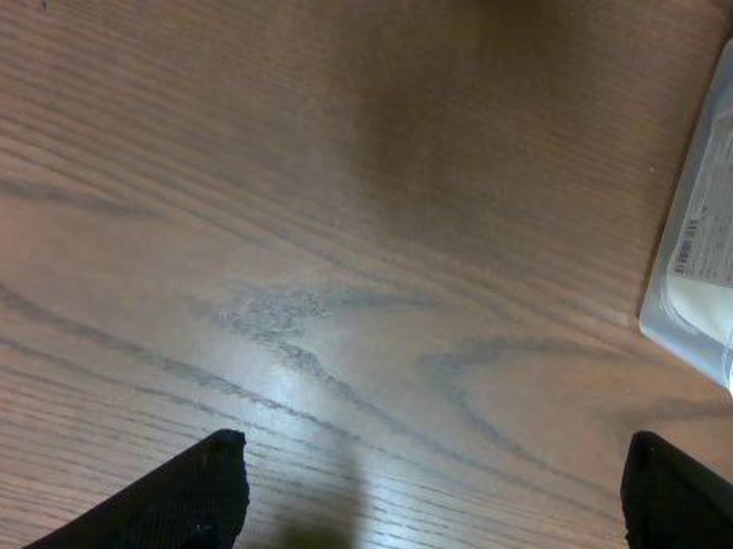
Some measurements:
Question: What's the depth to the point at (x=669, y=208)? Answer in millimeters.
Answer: ~260 mm.

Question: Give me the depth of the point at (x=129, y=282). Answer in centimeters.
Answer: ~26.8 cm.

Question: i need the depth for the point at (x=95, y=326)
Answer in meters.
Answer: ~0.271 m.

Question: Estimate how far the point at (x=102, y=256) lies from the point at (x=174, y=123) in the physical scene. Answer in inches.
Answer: ~2.9 in.

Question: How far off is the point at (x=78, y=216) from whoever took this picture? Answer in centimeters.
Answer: ~26.5 cm.

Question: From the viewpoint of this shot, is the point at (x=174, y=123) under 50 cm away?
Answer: Yep.

